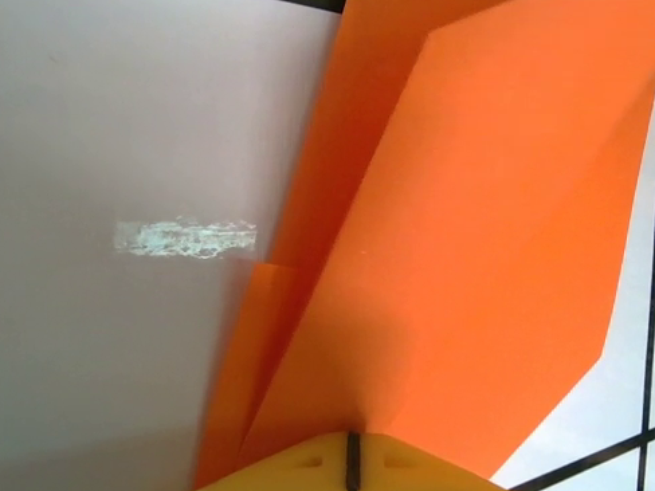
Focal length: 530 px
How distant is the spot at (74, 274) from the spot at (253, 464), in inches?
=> 1.5
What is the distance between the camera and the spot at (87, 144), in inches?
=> 2.8
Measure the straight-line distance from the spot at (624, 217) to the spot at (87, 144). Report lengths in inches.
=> 4.9
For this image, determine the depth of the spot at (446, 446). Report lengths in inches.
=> 4.2
